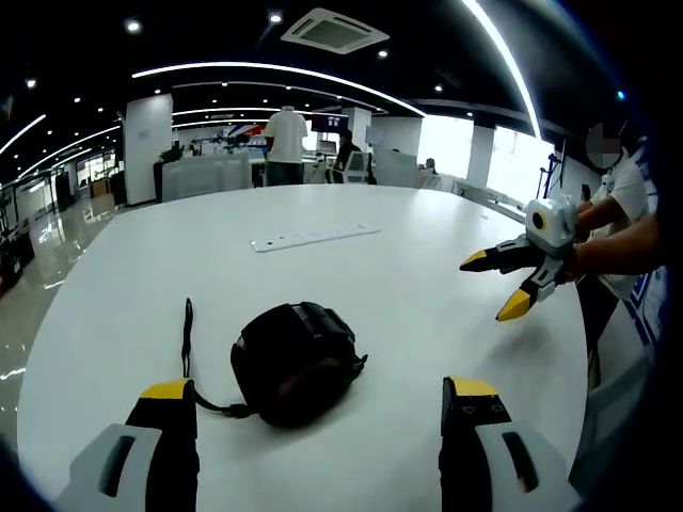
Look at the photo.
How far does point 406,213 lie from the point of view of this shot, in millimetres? 714
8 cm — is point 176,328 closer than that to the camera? no
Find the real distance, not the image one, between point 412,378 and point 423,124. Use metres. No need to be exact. 7.23
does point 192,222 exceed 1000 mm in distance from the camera no
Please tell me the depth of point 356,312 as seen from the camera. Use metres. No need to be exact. 0.27
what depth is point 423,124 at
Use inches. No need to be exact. 207
